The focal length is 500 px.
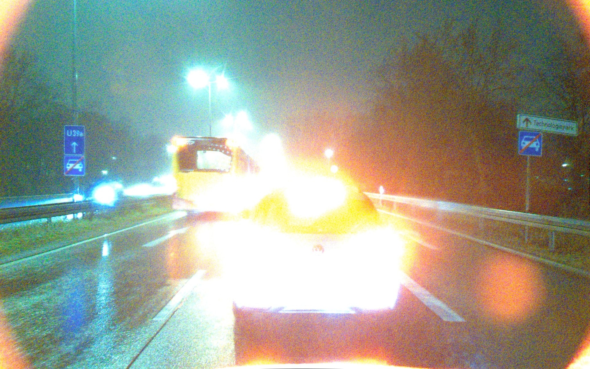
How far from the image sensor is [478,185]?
80.5ft

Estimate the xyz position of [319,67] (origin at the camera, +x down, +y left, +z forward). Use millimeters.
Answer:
(-1026, -184, 4688)

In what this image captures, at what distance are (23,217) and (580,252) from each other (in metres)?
12.9

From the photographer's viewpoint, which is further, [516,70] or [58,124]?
[516,70]

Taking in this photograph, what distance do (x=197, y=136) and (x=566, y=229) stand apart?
1275cm

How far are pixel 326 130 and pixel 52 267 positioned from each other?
6.27m

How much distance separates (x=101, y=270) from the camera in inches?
328

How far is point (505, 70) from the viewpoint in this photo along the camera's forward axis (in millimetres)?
26284

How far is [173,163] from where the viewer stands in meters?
18.6

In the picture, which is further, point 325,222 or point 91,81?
point 91,81

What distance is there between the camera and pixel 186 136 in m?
18.4

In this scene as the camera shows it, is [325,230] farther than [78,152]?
No

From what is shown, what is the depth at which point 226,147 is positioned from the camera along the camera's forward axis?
1868 centimetres

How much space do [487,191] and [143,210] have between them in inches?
703

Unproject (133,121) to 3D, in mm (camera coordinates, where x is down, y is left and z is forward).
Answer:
(-1882, 5427, 16182)

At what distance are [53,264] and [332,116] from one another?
6.63 meters

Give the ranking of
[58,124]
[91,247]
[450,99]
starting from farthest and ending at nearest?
[450,99], [58,124], [91,247]

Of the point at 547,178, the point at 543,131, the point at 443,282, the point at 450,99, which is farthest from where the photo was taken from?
the point at 547,178

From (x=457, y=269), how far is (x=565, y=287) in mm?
1866

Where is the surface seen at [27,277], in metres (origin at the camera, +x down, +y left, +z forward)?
(1.43, 4.24, 7.73)

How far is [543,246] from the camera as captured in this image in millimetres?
12132

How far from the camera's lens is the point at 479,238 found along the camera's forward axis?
13.7 metres

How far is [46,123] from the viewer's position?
15459 mm
